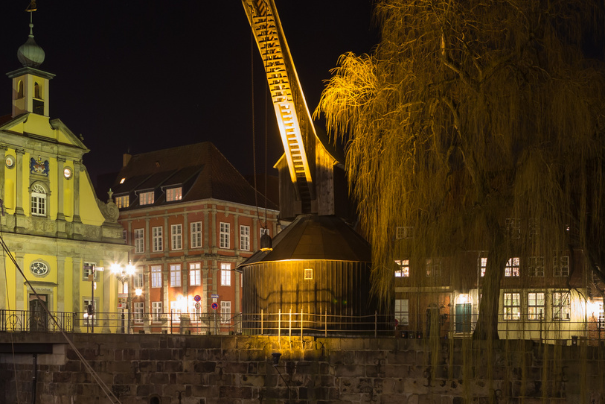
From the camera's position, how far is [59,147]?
147 feet

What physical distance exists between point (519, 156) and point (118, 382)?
1522 cm

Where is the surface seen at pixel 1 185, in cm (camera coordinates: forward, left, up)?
(4195, 1473, 82)

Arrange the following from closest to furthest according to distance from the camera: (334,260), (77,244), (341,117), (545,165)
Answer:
1. (545,165)
2. (341,117)
3. (334,260)
4. (77,244)

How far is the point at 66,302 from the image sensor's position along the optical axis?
143ft

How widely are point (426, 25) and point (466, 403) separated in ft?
32.5

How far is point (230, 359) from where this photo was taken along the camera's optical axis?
2703cm

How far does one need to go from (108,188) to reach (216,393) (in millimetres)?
43480

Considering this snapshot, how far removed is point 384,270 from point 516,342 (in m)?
4.00

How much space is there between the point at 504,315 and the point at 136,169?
143 feet

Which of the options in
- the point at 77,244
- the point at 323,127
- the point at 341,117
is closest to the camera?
the point at 341,117

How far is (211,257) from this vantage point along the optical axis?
56.1 meters

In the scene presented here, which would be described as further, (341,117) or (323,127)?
(323,127)

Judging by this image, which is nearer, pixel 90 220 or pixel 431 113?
pixel 431 113

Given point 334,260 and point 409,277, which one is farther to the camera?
point 334,260

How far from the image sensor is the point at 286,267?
30120 millimetres

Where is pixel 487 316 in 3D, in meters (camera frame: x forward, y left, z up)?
(22.46, -4.80, -2.97)

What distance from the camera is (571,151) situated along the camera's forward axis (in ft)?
70.2

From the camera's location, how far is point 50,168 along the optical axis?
145 ft

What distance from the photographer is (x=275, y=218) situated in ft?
209

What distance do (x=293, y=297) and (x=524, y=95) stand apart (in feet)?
37.4

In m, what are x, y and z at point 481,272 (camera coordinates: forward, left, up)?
(22.78, -4.67, -1.85)

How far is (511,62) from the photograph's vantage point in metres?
22.4
